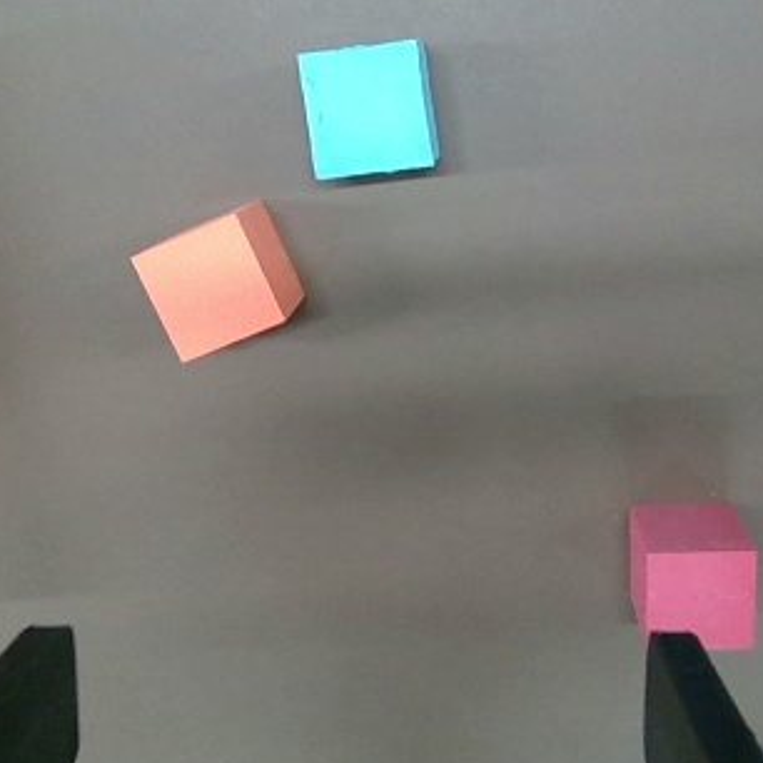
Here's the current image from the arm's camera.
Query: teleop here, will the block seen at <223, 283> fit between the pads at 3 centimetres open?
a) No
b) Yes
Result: a) No
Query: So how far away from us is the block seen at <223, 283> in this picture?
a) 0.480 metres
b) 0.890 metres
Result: a) 0.480 metres
